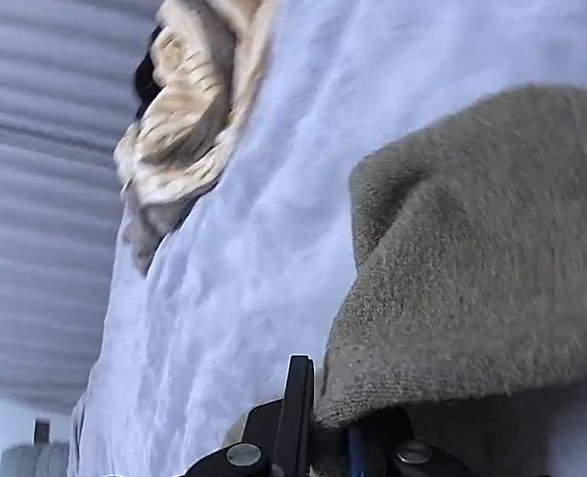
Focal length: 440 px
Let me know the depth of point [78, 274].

67.9 inches.

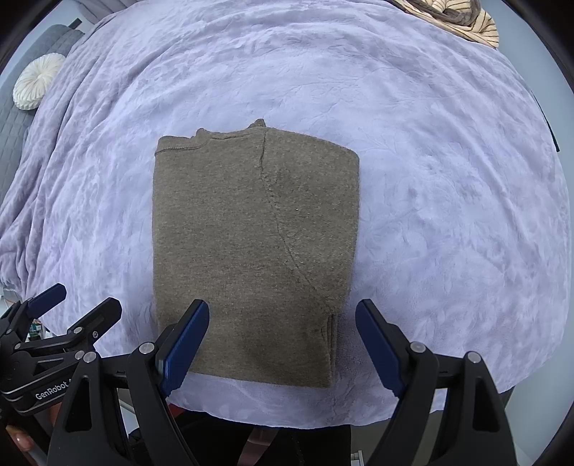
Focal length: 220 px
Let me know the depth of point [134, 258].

9.4 inches.

